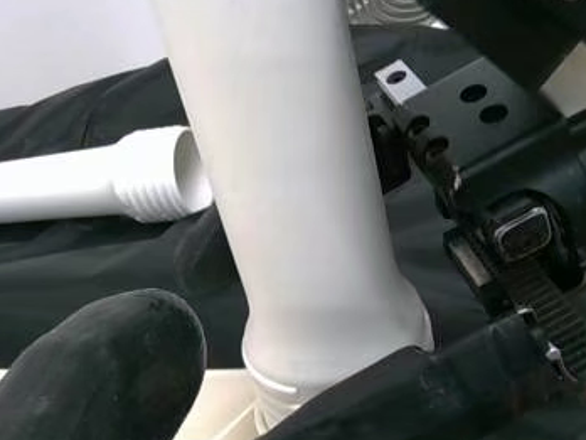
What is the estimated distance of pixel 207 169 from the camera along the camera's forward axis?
0.511 ft

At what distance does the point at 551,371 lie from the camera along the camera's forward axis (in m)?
0.12

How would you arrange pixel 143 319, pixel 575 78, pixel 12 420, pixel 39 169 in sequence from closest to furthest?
pixel 12 420
pixel 143 319
pixel 575 78
pixel 39 169

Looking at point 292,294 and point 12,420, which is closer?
point 12,420

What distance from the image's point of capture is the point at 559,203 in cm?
13.6

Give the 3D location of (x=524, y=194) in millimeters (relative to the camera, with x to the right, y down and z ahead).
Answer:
(47, -5, 137)

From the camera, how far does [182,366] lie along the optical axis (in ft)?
0.31

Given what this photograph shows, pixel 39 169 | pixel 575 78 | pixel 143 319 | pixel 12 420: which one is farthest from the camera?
pixel 39 169

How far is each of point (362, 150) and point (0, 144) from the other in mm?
475

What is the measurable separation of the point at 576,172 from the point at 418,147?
0.116 feet

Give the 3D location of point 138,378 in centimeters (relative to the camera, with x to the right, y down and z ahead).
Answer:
(-1.8, 1.9, 8.0)

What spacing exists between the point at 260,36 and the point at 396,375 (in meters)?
0.07

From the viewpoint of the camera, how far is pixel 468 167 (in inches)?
5.48

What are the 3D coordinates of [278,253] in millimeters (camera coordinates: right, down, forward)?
(-3, 8, 157)

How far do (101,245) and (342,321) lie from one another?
10.37 inches

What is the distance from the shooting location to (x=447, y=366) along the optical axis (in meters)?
0.13

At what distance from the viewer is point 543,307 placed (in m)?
0.13

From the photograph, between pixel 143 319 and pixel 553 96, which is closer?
pixel 143 319

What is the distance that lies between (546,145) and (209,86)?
6.9cm

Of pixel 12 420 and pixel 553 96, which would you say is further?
pixel 553 96

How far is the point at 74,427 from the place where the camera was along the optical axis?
65 millimetres

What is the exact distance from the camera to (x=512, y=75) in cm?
12.8
